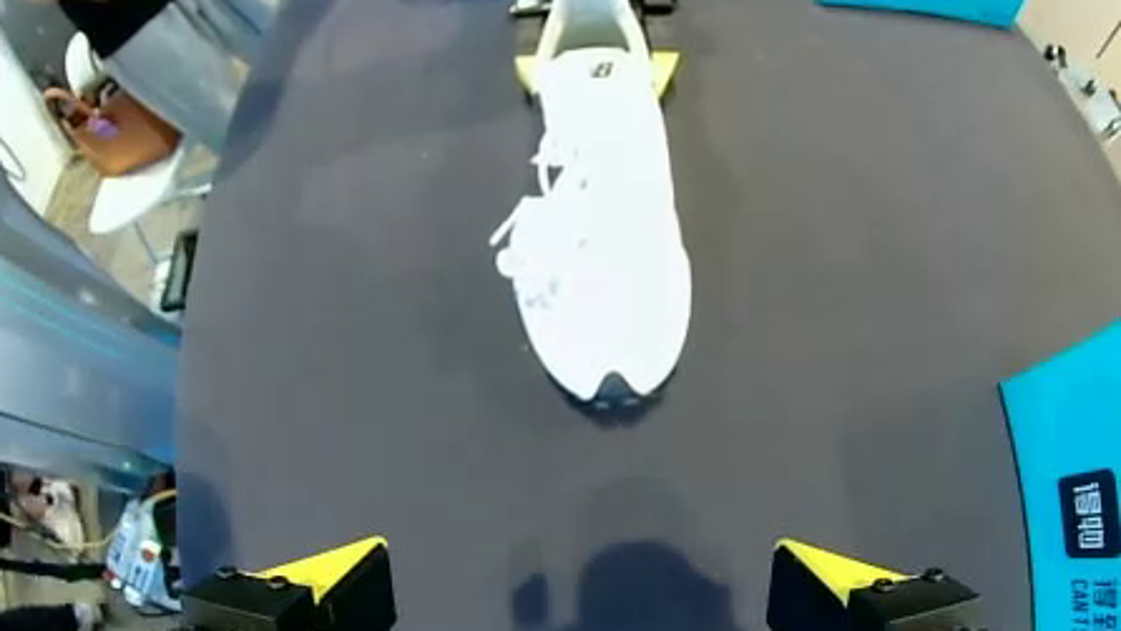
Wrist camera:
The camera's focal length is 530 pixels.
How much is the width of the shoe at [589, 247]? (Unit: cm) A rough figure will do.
9 cm
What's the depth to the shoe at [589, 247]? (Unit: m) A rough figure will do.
0.28 m
